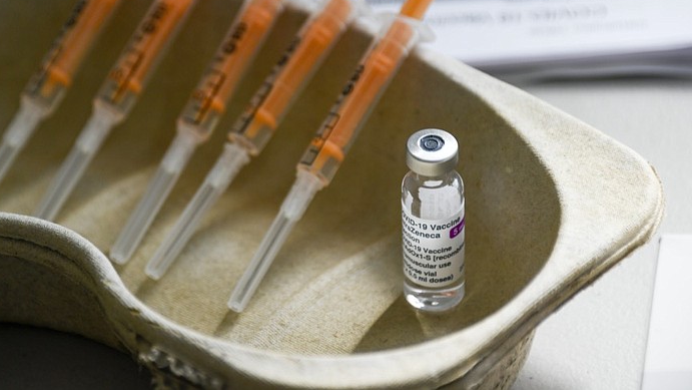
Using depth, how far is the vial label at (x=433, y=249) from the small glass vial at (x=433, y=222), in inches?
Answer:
0.3 in
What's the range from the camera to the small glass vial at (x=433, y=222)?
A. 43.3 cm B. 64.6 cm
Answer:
A
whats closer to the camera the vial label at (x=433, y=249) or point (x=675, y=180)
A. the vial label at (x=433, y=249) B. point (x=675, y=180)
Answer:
A
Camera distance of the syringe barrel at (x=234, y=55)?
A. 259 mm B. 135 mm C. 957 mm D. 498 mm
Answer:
D
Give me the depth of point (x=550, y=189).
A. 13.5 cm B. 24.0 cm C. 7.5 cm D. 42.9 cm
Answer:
D
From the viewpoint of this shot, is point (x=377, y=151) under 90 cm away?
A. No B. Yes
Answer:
B
